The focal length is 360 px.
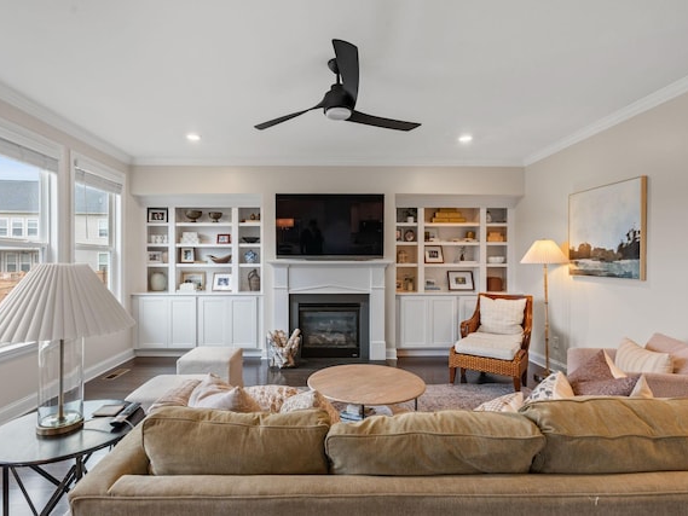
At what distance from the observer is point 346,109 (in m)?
2.28

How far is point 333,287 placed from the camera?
4.61 meters

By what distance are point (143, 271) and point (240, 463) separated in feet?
14.8

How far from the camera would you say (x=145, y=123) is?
3.39m

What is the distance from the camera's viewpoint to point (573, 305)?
3.85 metres

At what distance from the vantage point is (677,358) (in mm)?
2332

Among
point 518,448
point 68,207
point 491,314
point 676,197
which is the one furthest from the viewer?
point 491,314

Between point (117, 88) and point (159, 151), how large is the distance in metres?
1.71

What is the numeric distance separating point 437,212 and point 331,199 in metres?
1.59

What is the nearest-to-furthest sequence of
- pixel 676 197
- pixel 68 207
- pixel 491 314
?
pixel 676 197 < pixel 68 207 < pixel 491 314

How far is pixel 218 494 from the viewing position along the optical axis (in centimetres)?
93

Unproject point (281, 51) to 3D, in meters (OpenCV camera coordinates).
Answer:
(-0.39, -1.26, 2.20)

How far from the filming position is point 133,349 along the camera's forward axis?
4.64 meters

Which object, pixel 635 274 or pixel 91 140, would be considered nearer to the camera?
pixel 635 274

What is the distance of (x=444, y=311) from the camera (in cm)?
478

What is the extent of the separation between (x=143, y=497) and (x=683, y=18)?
10.3ft

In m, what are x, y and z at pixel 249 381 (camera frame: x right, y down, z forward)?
(-1.01, 1.31, 3.83)

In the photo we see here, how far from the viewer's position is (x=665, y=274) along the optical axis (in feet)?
9.20

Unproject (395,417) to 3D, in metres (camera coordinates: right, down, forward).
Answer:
(0.16, 0.50, 1.14)

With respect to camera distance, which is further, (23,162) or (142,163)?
(142,163)

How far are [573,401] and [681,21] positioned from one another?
2.17m

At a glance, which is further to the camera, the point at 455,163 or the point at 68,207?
the point at 455,163

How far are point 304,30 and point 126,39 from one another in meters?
1.04
